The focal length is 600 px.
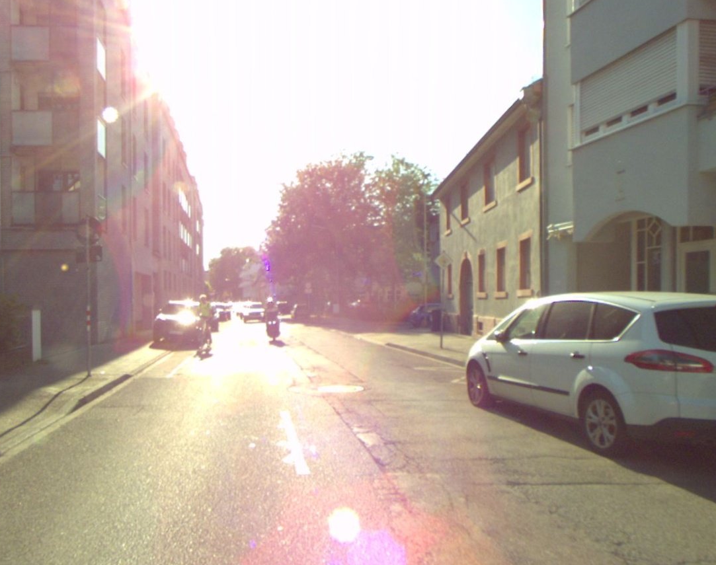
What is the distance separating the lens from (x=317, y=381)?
11.7 metres

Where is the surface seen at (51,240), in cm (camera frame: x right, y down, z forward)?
(-1041, -144, 1923)

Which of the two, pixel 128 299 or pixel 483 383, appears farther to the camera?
pixel 128 299

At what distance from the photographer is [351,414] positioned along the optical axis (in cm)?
845

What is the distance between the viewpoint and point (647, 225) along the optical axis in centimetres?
1377

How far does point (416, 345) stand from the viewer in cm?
1961

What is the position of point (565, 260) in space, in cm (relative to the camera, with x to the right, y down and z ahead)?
(469, -49, 1477)

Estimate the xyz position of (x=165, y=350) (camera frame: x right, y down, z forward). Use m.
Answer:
(-6.67, 2.35, 19.89)

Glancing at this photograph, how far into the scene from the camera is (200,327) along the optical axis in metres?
20.0

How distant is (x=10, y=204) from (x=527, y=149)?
16436 millimetres

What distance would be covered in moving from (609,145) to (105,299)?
54.2 feet

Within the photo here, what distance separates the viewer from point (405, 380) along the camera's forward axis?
1212 centimetres

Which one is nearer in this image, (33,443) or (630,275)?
(33,443)

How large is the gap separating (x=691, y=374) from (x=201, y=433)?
531 cm

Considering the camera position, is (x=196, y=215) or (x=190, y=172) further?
(x=196, y=215)

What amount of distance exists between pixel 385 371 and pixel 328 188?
4791 cm

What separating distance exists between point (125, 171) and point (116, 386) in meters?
15.9

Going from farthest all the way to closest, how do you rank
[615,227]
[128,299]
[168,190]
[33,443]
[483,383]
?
[168,190]
[128,299]
[615,227]
[483,383]
[33,443]

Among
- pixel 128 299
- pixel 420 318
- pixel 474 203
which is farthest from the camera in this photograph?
pixel 420 318

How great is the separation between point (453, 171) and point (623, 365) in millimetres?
19831

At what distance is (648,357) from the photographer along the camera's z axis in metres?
5.75

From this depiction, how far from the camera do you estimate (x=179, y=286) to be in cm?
4566

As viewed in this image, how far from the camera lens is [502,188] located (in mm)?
19550
